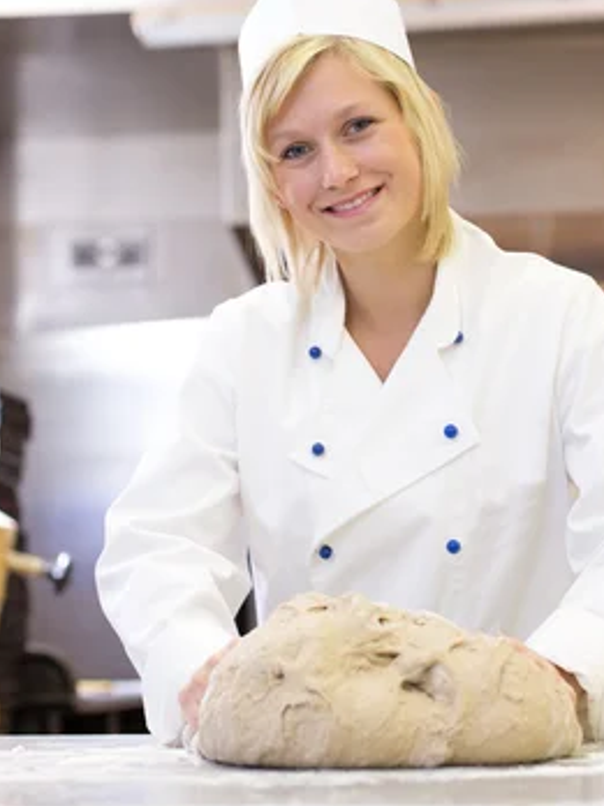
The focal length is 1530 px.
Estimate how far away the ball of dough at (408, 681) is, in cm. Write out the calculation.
Opposite edges: (203, 693), (575, 693)
Real span ~ 34.1 cm
Apparent span = 575 - 203 = 372 px
Distance from the camera = focal length * real span / apparent span = 1530 * 34.1 / 372 = 140.2 cm
